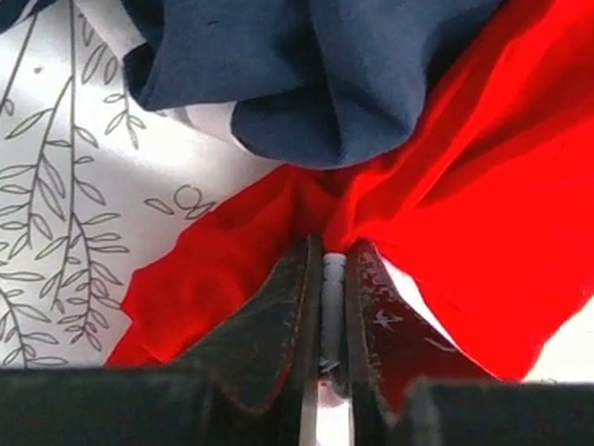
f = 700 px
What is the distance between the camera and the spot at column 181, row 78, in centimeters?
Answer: Depth: 12.0 centimeters.
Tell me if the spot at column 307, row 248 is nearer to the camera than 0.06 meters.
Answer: nope
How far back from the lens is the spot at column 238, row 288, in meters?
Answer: 0.151 meters.
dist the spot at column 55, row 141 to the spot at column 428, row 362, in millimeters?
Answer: Best guess: 97 millimeters.
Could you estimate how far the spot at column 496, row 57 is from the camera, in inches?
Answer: Somewhere near 5.3 inches.
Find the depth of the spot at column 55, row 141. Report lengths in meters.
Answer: It's about 0.146 meters away.
